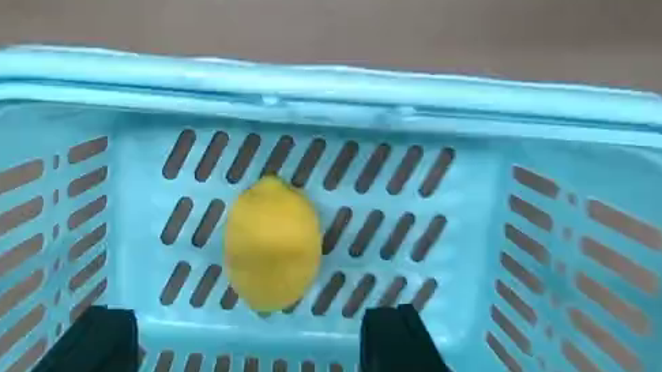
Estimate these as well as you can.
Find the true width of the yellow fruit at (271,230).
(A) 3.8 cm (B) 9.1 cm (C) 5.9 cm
(C) 5.9 cm
